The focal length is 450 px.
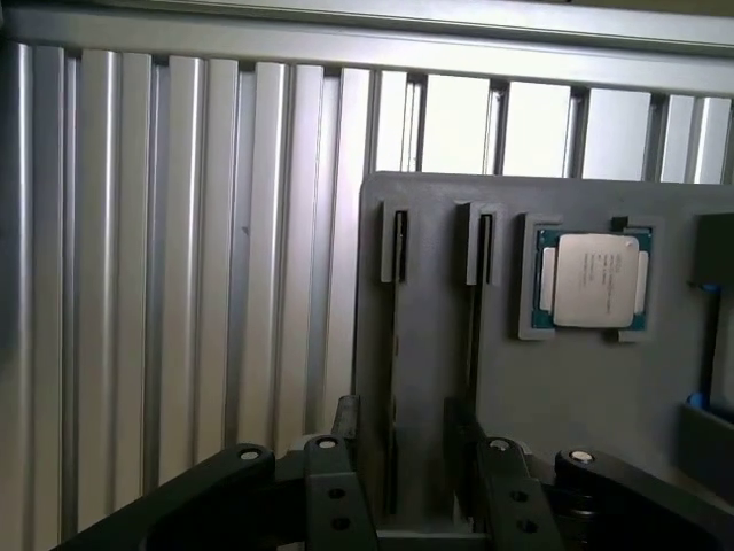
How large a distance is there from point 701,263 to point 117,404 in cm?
28.9

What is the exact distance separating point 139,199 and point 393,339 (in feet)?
0.454

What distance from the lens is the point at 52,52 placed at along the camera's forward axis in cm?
20.7

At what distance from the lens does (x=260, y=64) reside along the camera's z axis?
0.690 ft

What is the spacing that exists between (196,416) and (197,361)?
2.8 centimetres

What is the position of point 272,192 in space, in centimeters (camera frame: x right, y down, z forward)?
(-4.5, -4.2, 21.5)

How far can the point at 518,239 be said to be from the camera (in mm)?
208

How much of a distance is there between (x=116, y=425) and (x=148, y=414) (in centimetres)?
1.6

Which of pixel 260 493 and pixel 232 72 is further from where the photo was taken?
pixel 232 72

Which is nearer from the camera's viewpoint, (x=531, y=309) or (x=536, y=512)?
(x=536, y=512)

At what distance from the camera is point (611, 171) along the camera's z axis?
0.715 ft

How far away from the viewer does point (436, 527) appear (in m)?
0.222

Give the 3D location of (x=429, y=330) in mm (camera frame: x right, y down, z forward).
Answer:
(30, 23, 215)

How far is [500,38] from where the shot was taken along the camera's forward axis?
0.709 feet

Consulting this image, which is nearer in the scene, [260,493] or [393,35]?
[260,493]

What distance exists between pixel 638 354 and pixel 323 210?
16.8cm

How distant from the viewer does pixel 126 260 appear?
21.6 cm

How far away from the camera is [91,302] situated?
21.6 cm

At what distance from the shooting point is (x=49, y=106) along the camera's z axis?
20.9 cm

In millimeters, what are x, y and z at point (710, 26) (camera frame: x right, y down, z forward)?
(165, -121, 214)

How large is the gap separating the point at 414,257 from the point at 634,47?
15.1 cm
